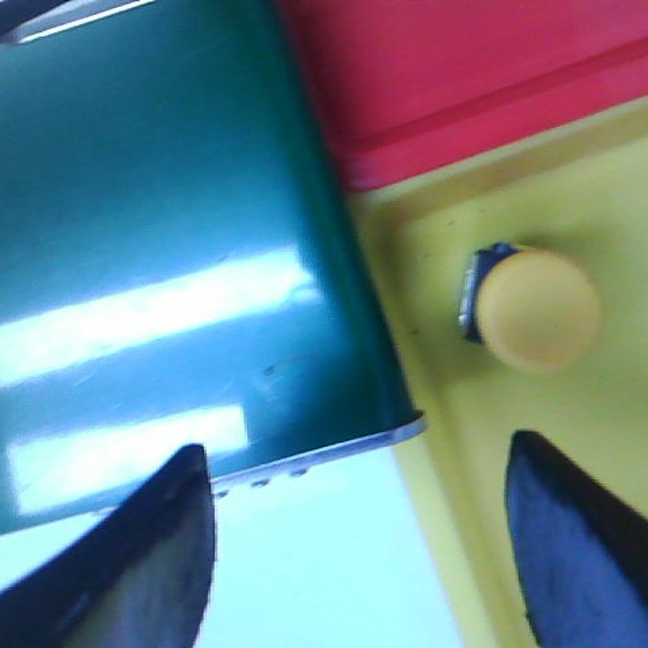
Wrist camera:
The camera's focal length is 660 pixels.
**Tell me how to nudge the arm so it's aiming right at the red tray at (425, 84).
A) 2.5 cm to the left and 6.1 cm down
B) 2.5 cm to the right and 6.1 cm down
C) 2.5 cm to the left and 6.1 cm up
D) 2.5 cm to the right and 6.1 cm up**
D) 2.5 cm to the right and 6.1 cm up

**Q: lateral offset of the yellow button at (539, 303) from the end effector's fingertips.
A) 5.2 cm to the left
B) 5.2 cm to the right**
B) 5.2 cm to the right

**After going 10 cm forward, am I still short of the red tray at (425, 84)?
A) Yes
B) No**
A) Yes

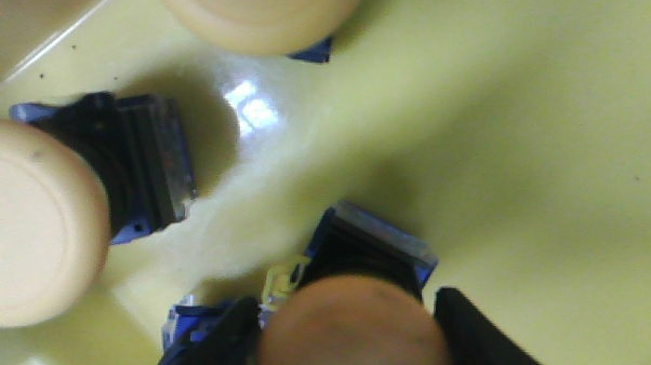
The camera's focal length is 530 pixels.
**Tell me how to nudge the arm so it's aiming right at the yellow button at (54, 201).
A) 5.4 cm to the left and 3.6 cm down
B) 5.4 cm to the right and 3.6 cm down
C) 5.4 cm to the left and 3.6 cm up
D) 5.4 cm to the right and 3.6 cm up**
C) 5.4 cm to the left and 3.6 cm up

